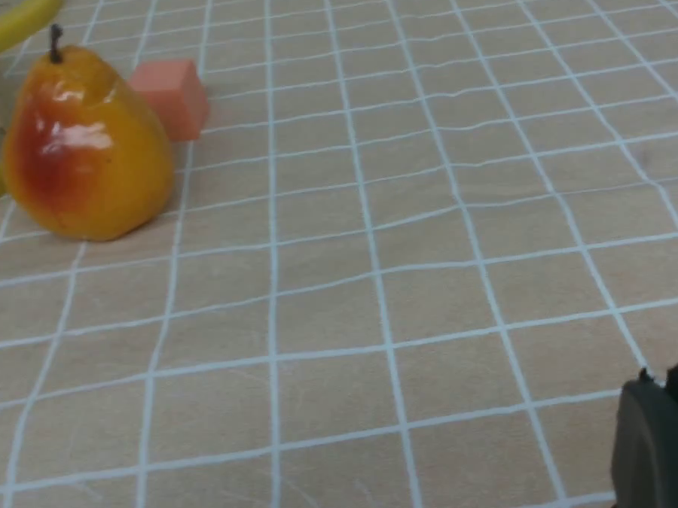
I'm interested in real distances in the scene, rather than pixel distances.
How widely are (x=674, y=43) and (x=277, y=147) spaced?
28.2 centimetres

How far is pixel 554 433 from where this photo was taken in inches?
9.83

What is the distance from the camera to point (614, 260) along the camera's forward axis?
0.311 m

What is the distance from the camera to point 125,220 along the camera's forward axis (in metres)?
0.356

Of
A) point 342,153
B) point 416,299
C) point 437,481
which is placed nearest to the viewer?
point 437,481

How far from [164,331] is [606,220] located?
0.713 feet

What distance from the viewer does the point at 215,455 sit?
262mm

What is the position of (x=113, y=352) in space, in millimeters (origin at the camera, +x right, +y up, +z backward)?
(-99, -44, -308)

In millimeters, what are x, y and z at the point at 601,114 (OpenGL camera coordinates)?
(158, 84, -405)

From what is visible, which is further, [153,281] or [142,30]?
[142,30]

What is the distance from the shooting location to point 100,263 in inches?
13.98

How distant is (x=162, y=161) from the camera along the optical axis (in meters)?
0.360

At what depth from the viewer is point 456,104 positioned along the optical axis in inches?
17.09

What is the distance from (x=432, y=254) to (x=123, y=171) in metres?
0.156

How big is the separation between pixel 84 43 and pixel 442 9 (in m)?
0.289

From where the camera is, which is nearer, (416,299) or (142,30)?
(416,299)

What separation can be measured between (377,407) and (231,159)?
0.206 meters

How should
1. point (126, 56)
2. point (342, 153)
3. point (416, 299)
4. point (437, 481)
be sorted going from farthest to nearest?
point (126, 56) → point (342, 153) → point (416, 299) → point (437, 481)

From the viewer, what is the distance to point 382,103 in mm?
446

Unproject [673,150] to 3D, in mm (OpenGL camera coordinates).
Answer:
(185, 57, -369)

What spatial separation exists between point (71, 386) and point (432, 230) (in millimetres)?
180

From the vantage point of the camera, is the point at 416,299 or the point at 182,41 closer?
the point at 416,299

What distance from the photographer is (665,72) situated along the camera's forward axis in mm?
432
